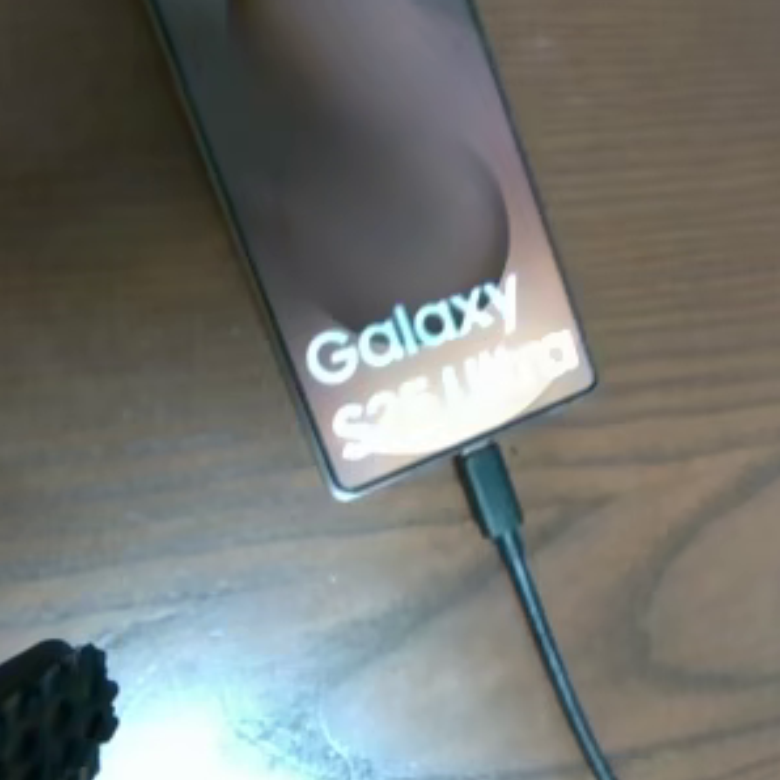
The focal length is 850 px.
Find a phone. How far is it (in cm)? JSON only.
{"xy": [315, 11], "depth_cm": 20.1}
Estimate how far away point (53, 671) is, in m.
0.088
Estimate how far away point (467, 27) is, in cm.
21.5
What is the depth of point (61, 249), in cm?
18.9
